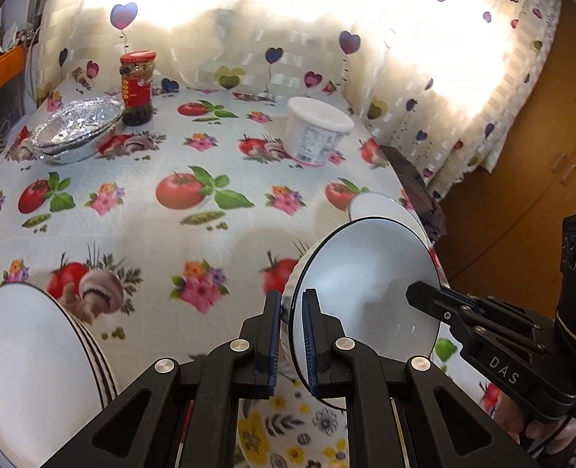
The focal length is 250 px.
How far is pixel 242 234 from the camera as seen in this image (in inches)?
11.16

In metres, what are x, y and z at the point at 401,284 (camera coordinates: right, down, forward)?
(0.084, 0.037, 0.165)

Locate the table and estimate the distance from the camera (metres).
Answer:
(139,222), 0.248 metres

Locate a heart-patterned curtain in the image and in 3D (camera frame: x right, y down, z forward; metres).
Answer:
(330,26), at (0.102, -0.493, 0.424)

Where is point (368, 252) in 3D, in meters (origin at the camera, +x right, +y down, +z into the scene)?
(0.054, 0.013, 0.159)

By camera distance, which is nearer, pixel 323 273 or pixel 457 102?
pixel 323 273

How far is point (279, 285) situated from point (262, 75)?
19.82 inches

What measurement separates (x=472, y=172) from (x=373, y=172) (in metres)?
0.669

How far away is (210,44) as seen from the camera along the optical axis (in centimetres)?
39.8

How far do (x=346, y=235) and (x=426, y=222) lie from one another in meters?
0.663

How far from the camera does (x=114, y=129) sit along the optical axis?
0.312m

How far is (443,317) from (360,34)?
0.629 m

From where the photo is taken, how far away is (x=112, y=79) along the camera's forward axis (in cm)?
37.2

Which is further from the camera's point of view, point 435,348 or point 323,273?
point 435,348

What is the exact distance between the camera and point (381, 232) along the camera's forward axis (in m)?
0.152

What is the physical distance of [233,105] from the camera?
491mm

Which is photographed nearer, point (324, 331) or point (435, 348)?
point (324, 331)

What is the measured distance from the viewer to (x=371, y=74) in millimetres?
472

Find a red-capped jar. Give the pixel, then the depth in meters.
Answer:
[137,86], 0.299 meters

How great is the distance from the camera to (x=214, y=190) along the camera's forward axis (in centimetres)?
31.3
